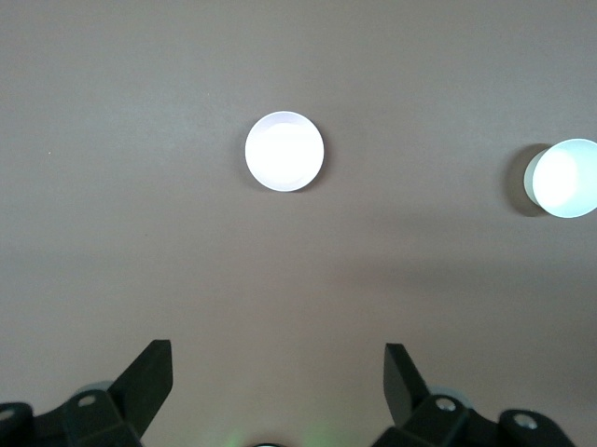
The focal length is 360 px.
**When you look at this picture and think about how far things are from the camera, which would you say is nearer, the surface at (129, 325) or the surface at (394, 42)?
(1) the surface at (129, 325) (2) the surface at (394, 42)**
2

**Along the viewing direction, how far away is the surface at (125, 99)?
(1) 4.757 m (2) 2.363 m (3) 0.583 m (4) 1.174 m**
3

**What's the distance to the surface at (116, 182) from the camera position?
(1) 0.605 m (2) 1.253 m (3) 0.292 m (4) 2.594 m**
1

